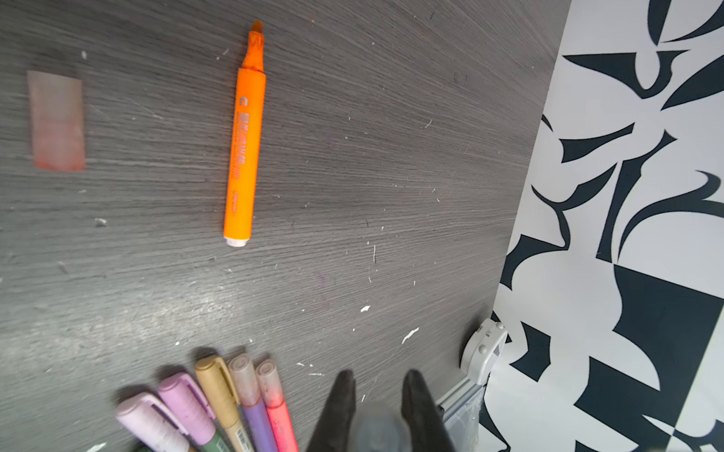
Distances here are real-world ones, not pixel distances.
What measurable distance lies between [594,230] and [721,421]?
0.302 meters

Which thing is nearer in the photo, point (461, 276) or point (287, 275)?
point (287, 275)

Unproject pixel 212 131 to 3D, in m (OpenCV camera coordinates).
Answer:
(-0.086, -0.051, 0.181)

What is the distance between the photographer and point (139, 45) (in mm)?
149

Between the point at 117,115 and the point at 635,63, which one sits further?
the point at 635,63

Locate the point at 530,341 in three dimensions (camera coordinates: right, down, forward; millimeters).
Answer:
(349, 222, 623)

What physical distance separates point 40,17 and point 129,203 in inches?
3.04

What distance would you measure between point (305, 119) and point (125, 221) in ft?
0.392

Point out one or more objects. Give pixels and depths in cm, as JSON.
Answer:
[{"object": "uncapped orange pen", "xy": [244, 143], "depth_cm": 18.1}, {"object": "translucent grey pen cap", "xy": [377, 432], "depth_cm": 6.9}, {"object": "loose pale pink cap", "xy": [56, 119], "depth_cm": 12.7}]

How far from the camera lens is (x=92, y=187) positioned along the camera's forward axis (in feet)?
0.502

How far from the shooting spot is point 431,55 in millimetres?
289

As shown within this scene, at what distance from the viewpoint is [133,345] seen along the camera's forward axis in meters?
0.185

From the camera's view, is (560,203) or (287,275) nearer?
(287,275)

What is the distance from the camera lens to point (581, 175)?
0.543 metres

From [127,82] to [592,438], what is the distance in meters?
0.796

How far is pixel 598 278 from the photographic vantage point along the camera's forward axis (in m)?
0.533

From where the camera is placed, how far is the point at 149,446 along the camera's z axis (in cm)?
20.0

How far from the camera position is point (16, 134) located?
0.133 metres
